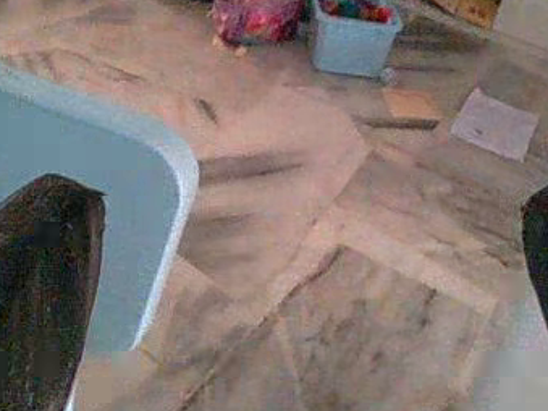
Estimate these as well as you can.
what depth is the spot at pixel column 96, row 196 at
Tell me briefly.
Approximately 10.0 cm.
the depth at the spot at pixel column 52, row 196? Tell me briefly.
Around 9.0 cm.
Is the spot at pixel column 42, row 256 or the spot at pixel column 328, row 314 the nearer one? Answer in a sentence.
The closer one is the spot at pixel column 42, row 256.
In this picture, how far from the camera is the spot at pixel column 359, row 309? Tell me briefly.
Maybe 117.4 cm.
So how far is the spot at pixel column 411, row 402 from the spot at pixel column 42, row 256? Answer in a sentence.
My estimate is 104.7 cm.
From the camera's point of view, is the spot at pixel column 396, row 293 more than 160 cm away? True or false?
False
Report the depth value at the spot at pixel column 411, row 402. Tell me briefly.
Looks like 105.0 cm.
